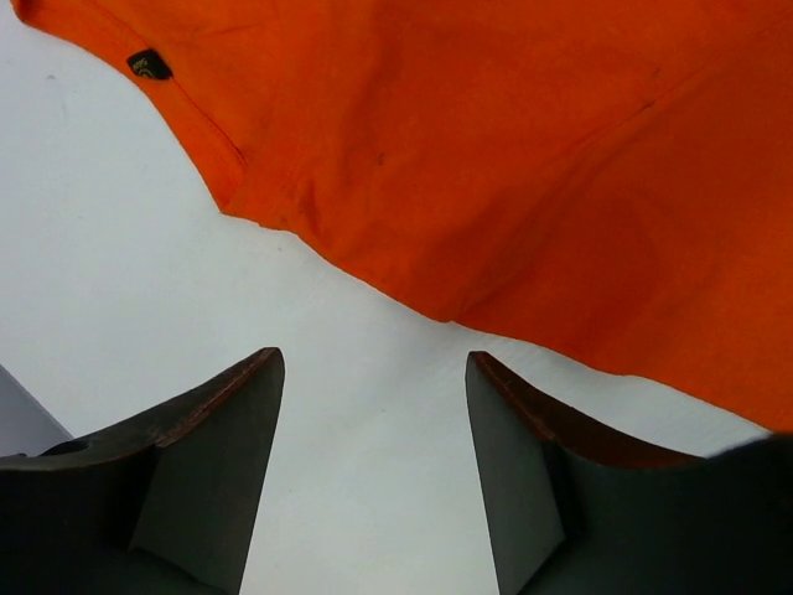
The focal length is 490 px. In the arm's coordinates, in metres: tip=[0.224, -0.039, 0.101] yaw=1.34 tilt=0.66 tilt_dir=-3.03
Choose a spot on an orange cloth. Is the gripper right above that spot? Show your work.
Orange cloth: pixel (560, 174)
Spot straight below the gripper: (428, 293)
Error right in the picture ~ 0.056 m
Error up in the picture ~ 0.055 m
Picture right, in the arm's axes = (cos(yaw), sin(yaw)) = (cos(1.34), sin(1.34)) = (0.229, 0.973)
Picture up, in the arm's axes = (-sin(yaw), cos(yaw)) = (-0.973, 0.229)
Move = error right * picture right + error up * picture up = 0.056 * (0.229, 0.973) + 0.055 * (-0.973, 0.229) = (-0.041, 0.067) m
Goal = tip + move = (0.224, -0.039) + (-0.041, 0.067) = (0.183, 0.028) m
Distance to move = sqrt((-0.041)**2 + 0.067**2) = 0.079 m
Lined up (within 0.02 m)? 0.079 >= 0.02, so no
